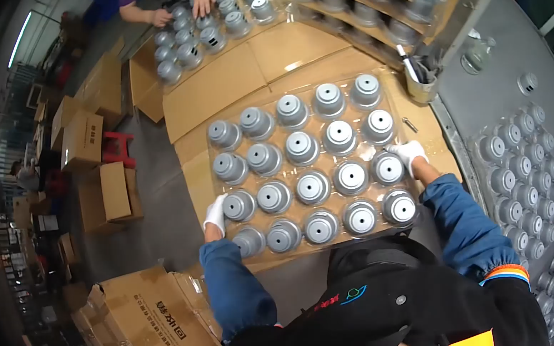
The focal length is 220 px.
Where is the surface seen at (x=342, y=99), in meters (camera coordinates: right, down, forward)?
(0.176, -0.201, 0.554)

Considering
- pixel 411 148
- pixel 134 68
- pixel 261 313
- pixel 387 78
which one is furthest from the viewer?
pixel 134 68

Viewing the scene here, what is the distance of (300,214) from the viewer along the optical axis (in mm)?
594

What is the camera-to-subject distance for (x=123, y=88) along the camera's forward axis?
1770mm

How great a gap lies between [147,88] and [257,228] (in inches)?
55.20

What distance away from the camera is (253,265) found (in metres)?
0.615

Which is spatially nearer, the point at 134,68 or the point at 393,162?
the point at 393,162

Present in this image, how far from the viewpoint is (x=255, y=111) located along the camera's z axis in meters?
0.560

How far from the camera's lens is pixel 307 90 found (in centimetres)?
59.8

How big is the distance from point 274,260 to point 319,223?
0.196m

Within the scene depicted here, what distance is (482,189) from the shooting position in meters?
0.431

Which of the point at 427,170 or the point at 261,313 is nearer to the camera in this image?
the point at 261,313

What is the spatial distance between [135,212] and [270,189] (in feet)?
5.557

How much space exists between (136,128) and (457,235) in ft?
7.802

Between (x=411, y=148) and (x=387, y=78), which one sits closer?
(x=411, y=148)

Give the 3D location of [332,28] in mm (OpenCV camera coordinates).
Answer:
(164, -455, 563)

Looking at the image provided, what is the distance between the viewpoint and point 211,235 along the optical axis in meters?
0.515

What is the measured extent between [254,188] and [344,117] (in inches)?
12.61

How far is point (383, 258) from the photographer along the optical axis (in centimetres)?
43.2

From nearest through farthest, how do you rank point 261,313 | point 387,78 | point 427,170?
point 261,313 → point 427,170 → point 387,78

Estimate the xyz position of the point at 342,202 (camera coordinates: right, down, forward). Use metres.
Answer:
(0.170, 0.078, 0.557)

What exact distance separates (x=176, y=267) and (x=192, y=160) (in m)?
1.266

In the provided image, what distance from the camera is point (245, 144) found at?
0.655 metres
